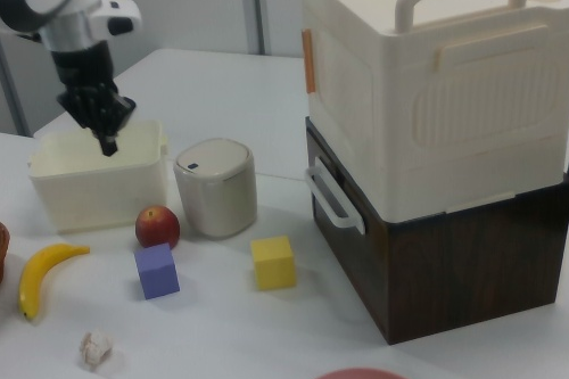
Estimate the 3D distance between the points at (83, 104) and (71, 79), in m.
0.06
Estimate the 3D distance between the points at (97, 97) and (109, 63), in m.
0.05
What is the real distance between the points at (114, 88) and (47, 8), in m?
0.18
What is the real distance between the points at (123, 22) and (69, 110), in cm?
17.5
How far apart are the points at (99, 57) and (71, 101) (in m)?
0.11
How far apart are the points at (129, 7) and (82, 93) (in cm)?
14.0
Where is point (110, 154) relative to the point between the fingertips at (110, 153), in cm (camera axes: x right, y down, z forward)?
0.2, 0.2, -1.0
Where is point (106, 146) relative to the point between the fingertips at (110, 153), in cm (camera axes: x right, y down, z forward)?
-0.3, -0.8, -2.2
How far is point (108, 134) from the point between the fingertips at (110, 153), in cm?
4.1
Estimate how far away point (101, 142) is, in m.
1.00
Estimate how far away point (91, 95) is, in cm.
94.2
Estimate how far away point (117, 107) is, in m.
0.94
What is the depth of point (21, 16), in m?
0.76
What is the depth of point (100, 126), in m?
0.97
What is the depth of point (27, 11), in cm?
75.6
